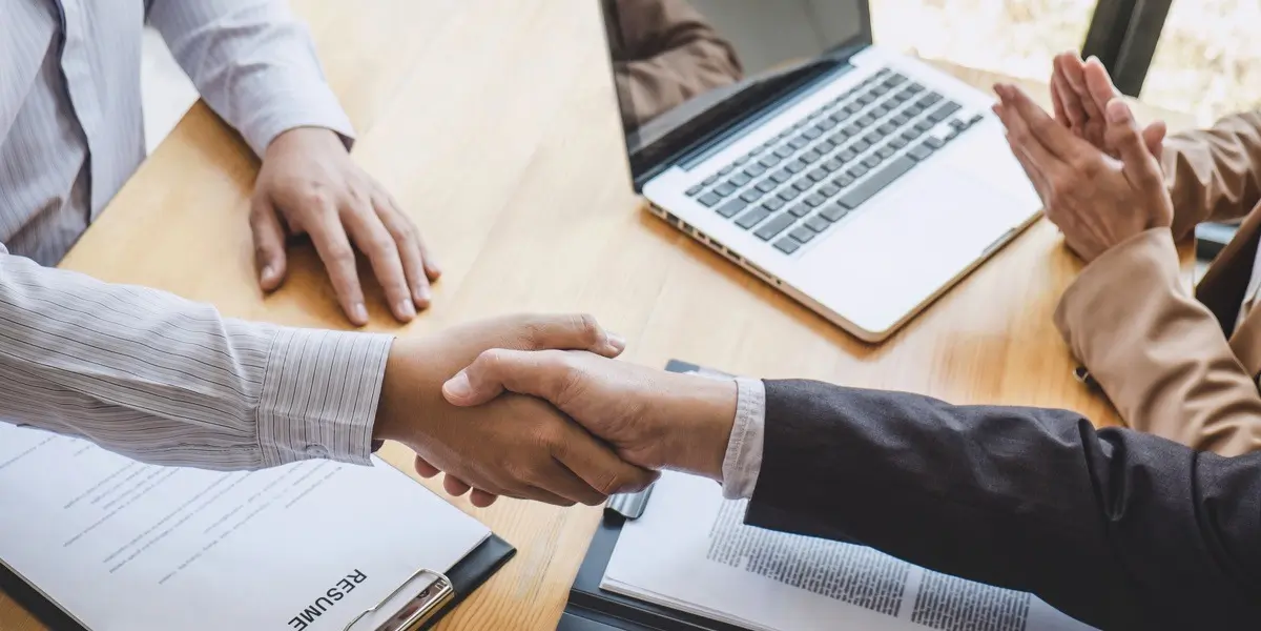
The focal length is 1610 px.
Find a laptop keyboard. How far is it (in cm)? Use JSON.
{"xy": [833, 159], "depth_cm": 145.6}
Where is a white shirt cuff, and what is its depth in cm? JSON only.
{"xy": [321, 395], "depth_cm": 119.2}
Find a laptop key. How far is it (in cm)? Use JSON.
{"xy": [876, 182], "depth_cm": 144.6}
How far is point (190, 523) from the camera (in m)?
1.18
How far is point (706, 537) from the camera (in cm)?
118.7
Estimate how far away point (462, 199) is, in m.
1.47
